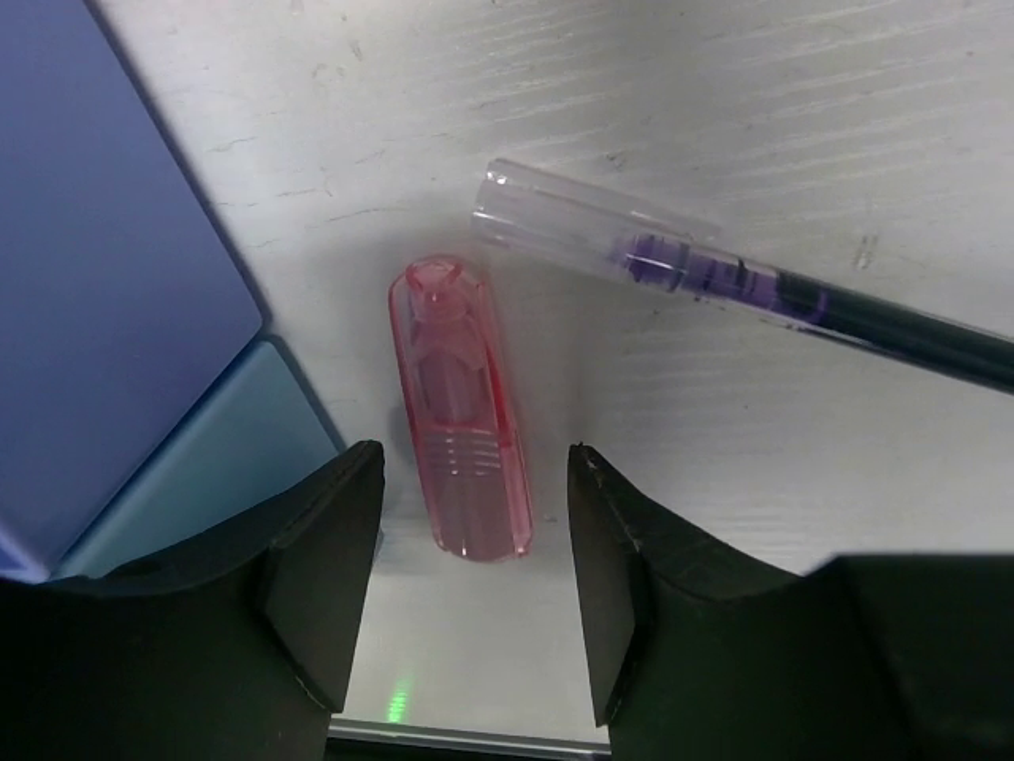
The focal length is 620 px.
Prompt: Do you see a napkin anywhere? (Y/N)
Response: N.

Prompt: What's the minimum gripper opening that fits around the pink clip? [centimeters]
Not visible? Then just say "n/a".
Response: 2.5 cm.

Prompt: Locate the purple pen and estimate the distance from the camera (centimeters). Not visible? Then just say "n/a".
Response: <745, 286>, 11.5 cm

